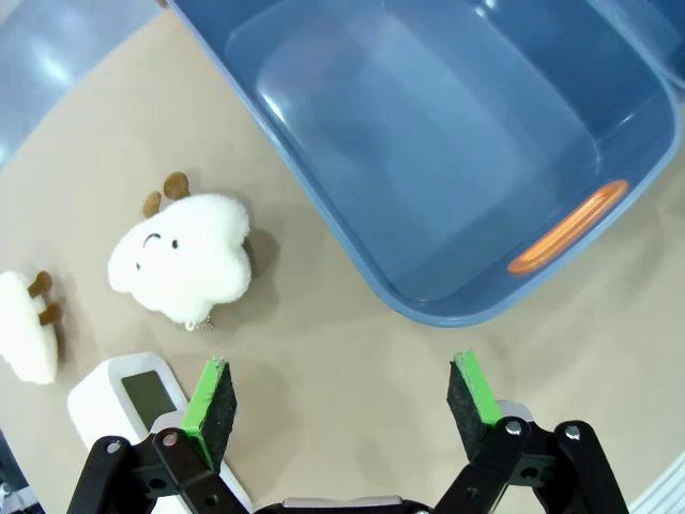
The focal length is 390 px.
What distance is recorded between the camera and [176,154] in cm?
26.8

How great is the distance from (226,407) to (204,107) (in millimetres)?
231

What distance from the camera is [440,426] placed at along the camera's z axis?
0.747ft

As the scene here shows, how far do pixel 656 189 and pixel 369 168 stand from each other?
0.226m

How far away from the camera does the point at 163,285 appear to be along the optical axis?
214 mm

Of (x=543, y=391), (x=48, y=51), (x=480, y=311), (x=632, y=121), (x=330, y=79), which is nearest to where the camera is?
(x=480, y=311)

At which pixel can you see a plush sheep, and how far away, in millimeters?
(182,257), 211 millimeters

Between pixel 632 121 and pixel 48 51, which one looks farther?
pixel 48 51

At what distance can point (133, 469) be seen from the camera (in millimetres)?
84

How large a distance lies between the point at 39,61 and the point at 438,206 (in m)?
2.372

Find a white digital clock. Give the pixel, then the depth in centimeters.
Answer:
[133, 394], 19.9 centimeters

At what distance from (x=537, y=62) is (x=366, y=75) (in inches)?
4.97

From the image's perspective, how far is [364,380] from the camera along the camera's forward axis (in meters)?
0.237

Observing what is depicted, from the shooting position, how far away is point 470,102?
0.240 metres

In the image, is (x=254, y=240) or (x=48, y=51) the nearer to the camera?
(x=254, y=240)

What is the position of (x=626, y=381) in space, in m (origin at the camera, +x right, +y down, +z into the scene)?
(0.202, 0.085, 0.214)

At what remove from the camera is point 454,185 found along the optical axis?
0.777 feet

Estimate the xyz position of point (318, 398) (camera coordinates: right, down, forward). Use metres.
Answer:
(-0.015, 0.087, 0.238)

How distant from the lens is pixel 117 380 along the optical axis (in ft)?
0.630
